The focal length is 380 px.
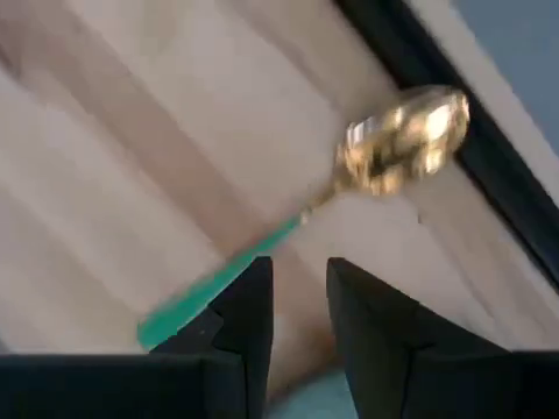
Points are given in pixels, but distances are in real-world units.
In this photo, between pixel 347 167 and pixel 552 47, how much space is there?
12.6 centimetres

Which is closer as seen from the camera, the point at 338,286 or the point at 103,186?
the point at 338,286

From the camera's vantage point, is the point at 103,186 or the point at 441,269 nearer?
the point at 103,186

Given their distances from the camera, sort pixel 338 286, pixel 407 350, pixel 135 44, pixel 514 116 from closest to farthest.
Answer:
pixel 407 350
pixel 338 286
pixel 135 44
pixel 514 116

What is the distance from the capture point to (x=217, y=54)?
185mm

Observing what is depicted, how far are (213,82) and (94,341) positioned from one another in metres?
0.153

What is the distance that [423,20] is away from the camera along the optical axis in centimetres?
18.7

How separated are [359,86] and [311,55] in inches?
1.17

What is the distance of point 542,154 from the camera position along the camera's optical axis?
0.701 feet

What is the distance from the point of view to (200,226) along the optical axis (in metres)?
0.200

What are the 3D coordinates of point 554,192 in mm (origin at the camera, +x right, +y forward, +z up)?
(157, 219, 10)

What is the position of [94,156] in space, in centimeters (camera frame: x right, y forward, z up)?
(-9.2, 18.5, 2.6)

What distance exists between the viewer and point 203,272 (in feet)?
0.672

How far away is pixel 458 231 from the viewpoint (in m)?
0.222

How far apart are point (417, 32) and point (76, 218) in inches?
7.67

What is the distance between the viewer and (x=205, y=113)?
189 mm

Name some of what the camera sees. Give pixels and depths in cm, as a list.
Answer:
- spoon [365,185]: 20.7 cm

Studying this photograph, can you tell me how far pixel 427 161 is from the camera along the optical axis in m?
0.194
